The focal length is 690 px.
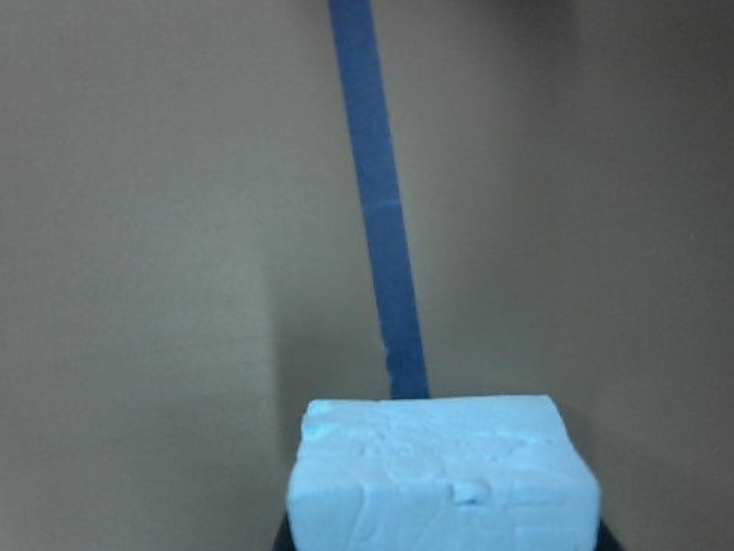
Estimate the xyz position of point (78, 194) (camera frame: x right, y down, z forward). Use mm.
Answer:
(-71, -20, 173)

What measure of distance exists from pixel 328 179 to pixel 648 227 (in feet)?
0.262

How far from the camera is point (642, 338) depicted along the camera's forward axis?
173 millimetres

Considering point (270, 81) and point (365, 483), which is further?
point (270, 81)

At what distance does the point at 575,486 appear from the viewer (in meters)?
0.122

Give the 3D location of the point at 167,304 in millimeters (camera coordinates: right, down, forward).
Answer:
(-50, 7, 176)

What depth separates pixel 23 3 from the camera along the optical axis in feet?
0.545

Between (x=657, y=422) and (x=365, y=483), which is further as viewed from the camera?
(x=657, y=422)

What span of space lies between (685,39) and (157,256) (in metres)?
0.139

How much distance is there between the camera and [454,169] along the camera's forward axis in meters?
0.169

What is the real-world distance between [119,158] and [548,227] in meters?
0.107

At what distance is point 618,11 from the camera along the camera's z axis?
0.532 ft

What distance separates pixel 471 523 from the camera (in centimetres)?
12.1

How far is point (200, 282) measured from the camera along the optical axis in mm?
175

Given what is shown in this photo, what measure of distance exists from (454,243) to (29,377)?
0.115 m

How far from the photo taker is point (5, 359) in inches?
7.06

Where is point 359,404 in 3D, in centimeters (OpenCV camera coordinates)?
(-0.2, 2.8, 15.2)

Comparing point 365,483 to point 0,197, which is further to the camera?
point 0,197

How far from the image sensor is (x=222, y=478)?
182 mm

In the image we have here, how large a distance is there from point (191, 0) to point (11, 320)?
0.092m

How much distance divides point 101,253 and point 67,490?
0.211ft
